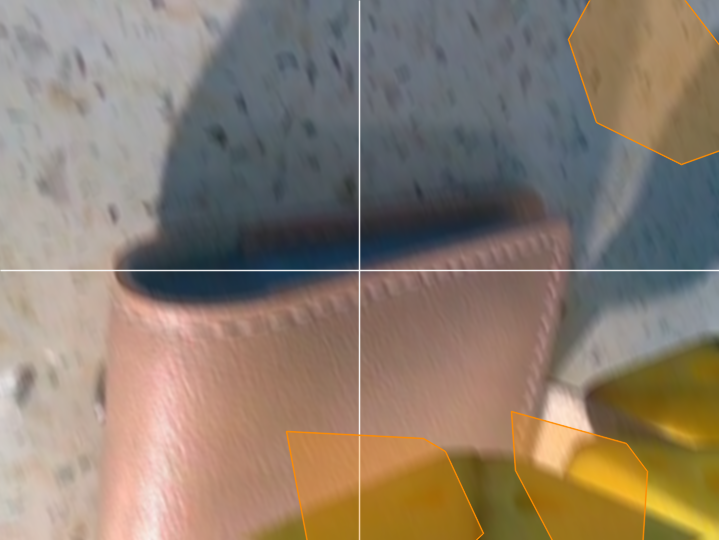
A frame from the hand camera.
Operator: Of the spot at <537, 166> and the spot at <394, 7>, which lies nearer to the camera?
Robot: The spot at <394, 7>
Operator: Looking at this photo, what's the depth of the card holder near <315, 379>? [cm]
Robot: 10.2 centimeters
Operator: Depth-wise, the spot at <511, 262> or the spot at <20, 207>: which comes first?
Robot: The spot at <20, 207>
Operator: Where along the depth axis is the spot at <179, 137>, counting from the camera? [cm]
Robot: 10.0 centimeters
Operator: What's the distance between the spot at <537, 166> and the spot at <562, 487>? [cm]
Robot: 7.6 centimeters
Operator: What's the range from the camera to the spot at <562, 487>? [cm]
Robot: 8.1 centimeters
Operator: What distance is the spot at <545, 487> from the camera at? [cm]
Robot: 8.1 centimeters
